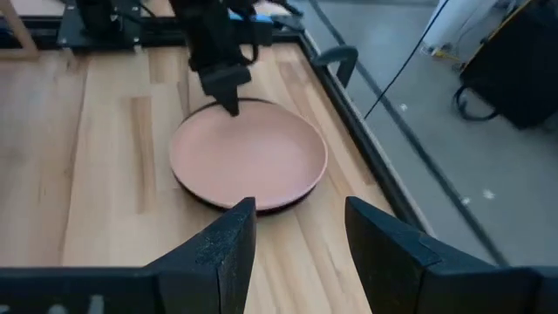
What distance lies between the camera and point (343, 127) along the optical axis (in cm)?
46.4

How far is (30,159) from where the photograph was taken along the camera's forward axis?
344mm

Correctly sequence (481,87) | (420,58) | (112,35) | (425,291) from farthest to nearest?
(420,58) → (481,87) → (112,35) → (425,291)

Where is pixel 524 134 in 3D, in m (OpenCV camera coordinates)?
(1.723, -0.168, 1.944)

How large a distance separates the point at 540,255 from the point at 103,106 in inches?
76.15

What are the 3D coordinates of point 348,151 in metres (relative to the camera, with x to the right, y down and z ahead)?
(0.110, -0.012, 0.436)

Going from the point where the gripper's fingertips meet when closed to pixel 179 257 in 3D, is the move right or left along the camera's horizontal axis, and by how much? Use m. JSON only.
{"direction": "left", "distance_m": 0.032}

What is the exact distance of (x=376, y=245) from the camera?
0.263ft

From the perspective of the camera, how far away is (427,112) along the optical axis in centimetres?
193.4

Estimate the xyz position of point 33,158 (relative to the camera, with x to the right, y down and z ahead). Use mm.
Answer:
(-301, -1, 346)

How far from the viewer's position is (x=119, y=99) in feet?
1.395

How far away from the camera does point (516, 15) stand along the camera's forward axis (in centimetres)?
174.0

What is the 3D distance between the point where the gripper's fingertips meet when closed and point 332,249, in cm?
25.1

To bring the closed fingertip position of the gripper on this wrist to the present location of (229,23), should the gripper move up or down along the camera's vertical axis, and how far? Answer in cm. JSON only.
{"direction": "up", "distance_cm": 17.9}

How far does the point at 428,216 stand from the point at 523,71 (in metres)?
1.245

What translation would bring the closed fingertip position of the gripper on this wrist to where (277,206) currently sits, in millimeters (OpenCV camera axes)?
(-9, 38, 228)

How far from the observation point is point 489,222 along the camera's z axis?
1464mm

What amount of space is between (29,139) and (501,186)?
6.817 ft

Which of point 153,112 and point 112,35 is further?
point 112,35

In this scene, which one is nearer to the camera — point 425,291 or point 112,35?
point 425,291

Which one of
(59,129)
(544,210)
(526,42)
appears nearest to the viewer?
(59,129)

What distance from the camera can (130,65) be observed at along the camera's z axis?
1.556 feet

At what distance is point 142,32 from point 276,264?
45.6cm

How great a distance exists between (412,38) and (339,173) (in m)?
2.642

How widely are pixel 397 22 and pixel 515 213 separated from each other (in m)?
1.975

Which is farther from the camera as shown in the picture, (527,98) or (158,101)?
(527,98)

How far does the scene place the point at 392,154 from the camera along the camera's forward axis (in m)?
1.650
